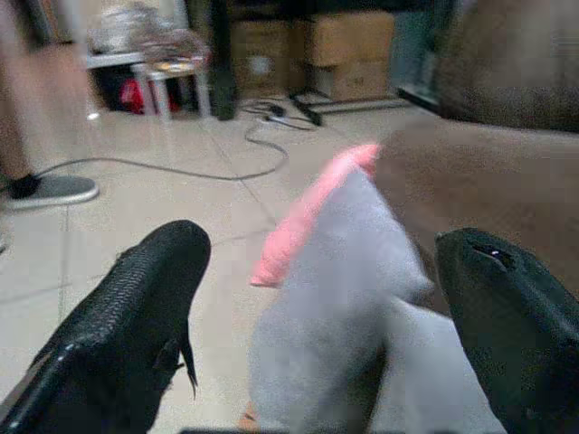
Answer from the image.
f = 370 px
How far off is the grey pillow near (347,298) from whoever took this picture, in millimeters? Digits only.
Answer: 426
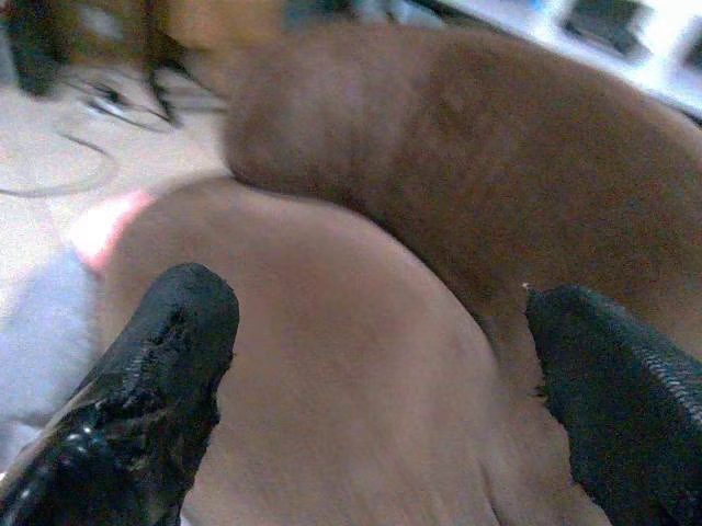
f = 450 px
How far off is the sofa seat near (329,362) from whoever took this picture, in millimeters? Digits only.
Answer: 535
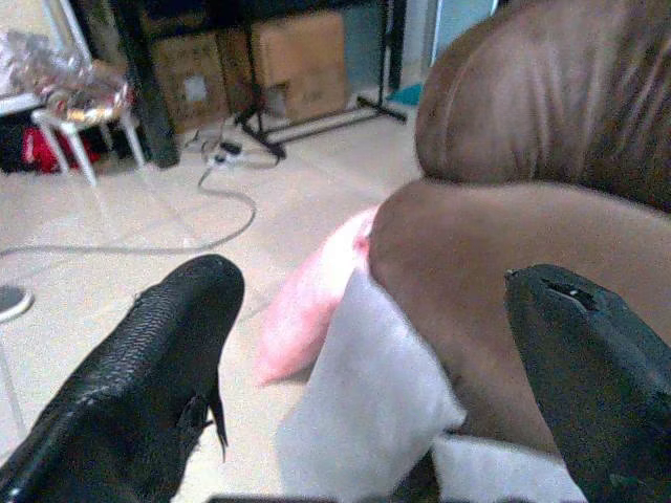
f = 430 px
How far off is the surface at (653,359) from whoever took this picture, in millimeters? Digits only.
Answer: 63
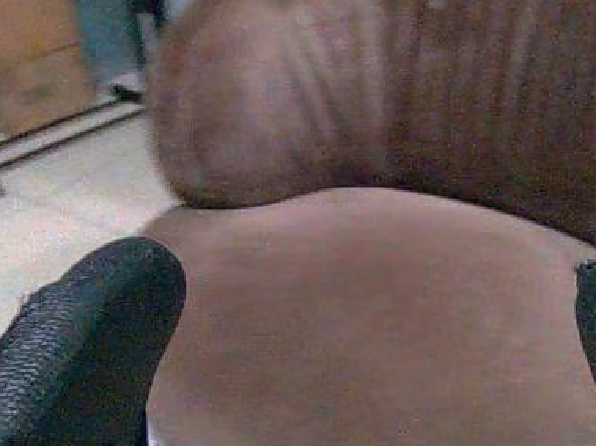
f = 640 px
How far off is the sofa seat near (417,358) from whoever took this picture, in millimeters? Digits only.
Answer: 573
